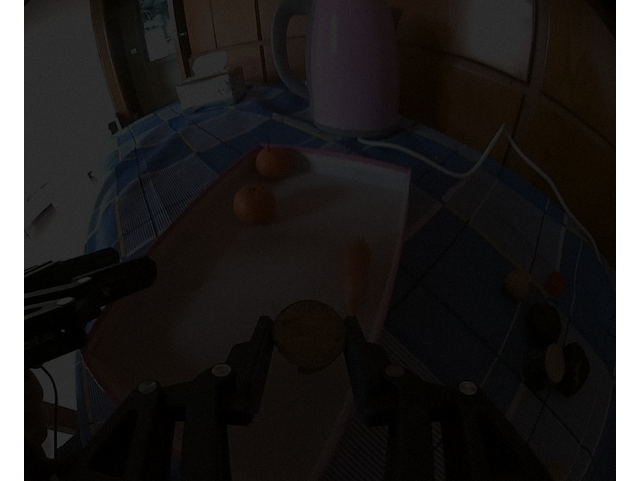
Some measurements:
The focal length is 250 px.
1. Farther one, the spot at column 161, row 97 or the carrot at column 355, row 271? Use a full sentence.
Of the two, the spot at column 161, row 97 and the carrot at column 355, row 271, the farther is the spot at column 161, row 97.
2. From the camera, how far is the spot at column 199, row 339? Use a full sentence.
The spot at column 199, row 339 sits 15.5 cm from the camera.
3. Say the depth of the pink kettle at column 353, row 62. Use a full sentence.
Along the camera's viewing axis, the pink kettle at column 353, row 62 is 28.1 cm out.
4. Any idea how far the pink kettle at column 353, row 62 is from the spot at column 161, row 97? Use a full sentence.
Measured in 3D, the distance from the pink kettle at column 353, row 62 to the spot at column 161, row 97 is 436.6 cm.
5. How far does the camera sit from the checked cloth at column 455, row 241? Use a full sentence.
The camera is separated from the checked cloth at column 455, row 241 by 22.4 cm.
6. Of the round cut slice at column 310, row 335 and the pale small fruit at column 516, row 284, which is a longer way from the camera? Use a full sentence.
Depth comparison of the round cut slice at column 310, row 335 and the pale small fruit at column 516, row 284: the farther is the pale small fruit.
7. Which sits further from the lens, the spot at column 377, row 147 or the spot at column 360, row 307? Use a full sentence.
Between the spot at column 360, row 307 and the spot at column 377, row 147, the object deeper in the scene is the spot at column 377, row 147.
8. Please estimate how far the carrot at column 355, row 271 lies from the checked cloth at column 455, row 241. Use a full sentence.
The carrot at column 355, row 271 and the checked cloth at column 455, row 241 are 12.1 cm apart.
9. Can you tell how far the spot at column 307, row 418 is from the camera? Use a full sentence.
Seen from the camera, the spot at column 307, row 418 lies at a depth of 12.2 cm.
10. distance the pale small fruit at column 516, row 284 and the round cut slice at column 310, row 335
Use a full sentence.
Taking depth into account, the pale small fruit at column 516, row 284 and the round cut slice at column 310, row 335 are 19.7 cm apart.
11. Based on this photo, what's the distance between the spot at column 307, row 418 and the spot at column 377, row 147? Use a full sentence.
The 3D distance between the spot at column 307, row 418 and the spot at column 377, row 147 comes to 33.8 cm.
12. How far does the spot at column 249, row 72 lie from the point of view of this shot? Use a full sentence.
In camera coordinates, the spot at column 249, row 72 has a depth of 75.0 cm.
